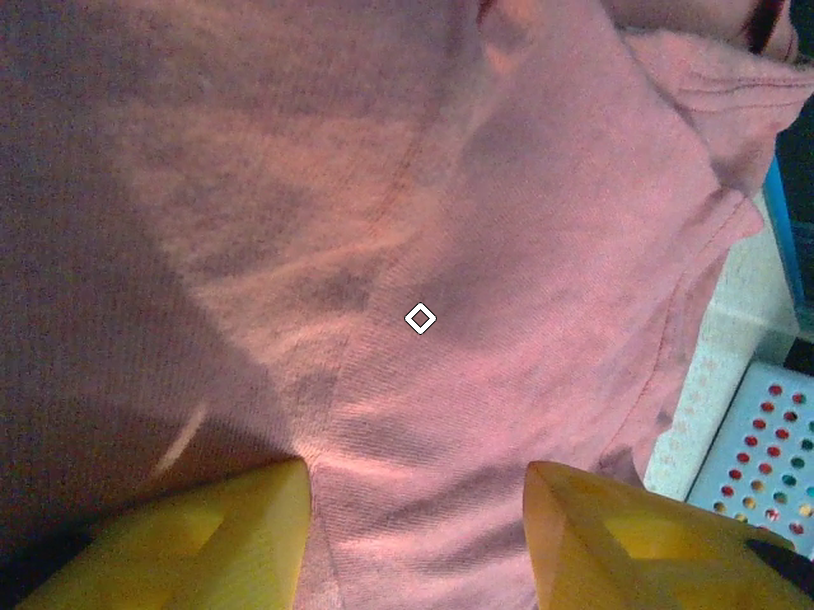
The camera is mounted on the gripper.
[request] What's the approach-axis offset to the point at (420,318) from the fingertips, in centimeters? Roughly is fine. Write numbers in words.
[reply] two centimetres
